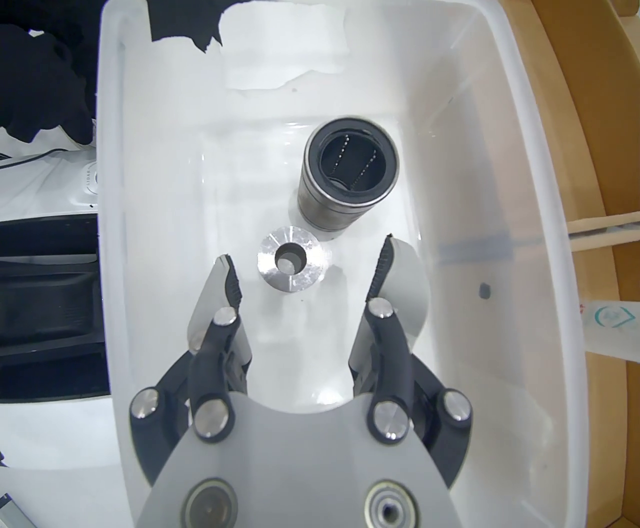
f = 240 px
1. Please determine how far apart the black-rimmed cylindrical bearing at pixel x=347, y=172 and the short silver bushing at pixel x=289, y=257 are. I need it in cm. Answer in a sentence.
It's about 7.5 centimetres.
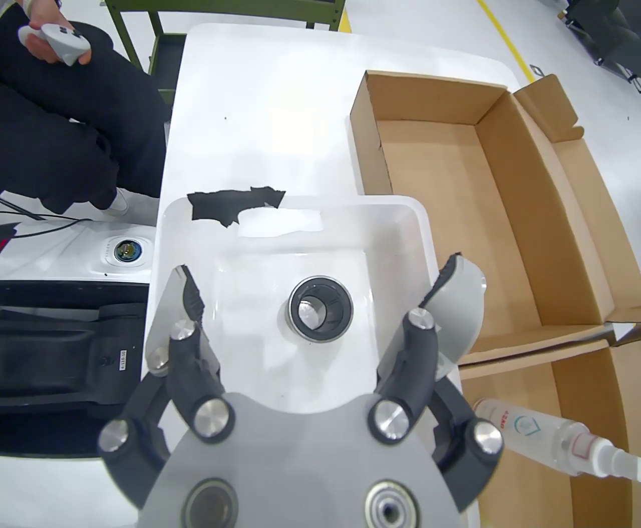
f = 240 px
2. Please determine how far apart the spot at pixel x=517, y=396 and the spot at pixel x=246, y=306 are. I need it in cm. Answer in a sentence.
It's about 31.3 centimetres.
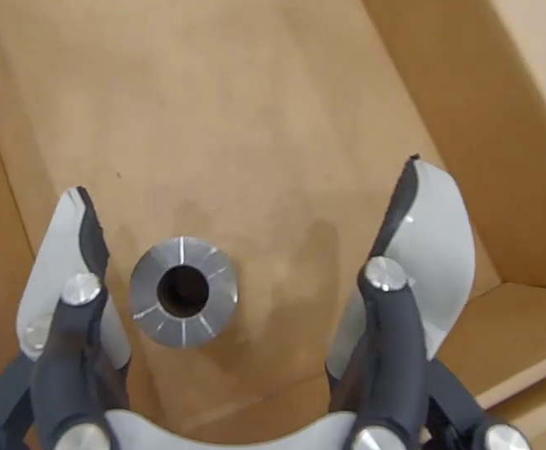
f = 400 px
3. Please determine how far apart the spot at pixel x=492, y=146 and the silver slotted metal collet at pixel x=182, y=293 are. I need it in cm. Answer in a sentence.
It's about 13.8 centimetres.
